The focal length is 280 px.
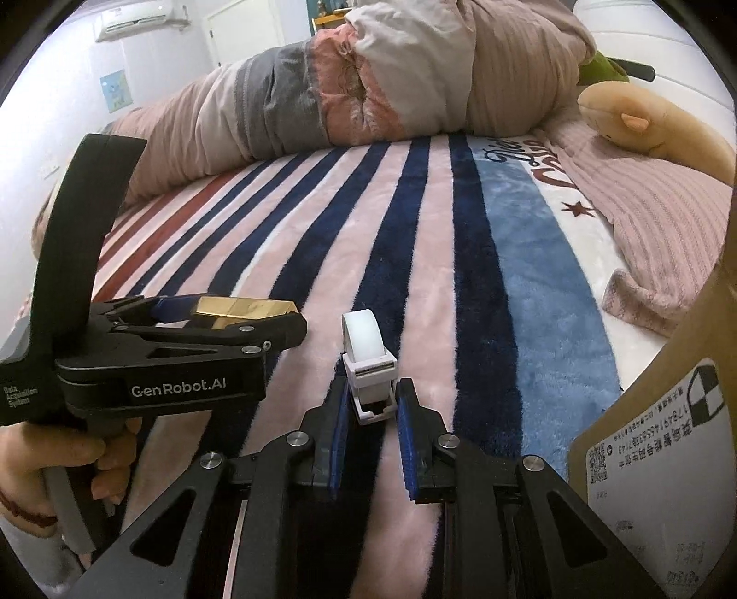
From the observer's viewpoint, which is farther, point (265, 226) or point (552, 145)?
point (552, 145)

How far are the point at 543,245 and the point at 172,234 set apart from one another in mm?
441

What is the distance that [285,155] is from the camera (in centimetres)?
45.5

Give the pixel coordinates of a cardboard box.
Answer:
[667,437]

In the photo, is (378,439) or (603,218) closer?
(378,439)

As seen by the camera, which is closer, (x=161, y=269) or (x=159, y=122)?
(x=161, y=269)

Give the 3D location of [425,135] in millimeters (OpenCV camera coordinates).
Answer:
(100, -312, 414)

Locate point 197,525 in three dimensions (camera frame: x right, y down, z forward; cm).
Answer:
(-3.8, 4.7, 4.1)

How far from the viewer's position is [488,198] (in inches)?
9.64

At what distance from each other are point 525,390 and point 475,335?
4.1 cm

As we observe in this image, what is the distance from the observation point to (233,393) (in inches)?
3.72

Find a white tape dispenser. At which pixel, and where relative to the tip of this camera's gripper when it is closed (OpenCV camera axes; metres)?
[368,357], offset (-0.001, -0.019, -0.011)

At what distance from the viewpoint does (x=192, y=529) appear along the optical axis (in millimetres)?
40

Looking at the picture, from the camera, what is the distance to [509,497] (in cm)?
6.0

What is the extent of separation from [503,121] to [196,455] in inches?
22.51

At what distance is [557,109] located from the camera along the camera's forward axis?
1.010 feet

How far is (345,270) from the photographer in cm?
20.0

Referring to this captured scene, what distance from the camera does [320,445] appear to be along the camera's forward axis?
7.8cm

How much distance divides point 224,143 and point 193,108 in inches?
4.42
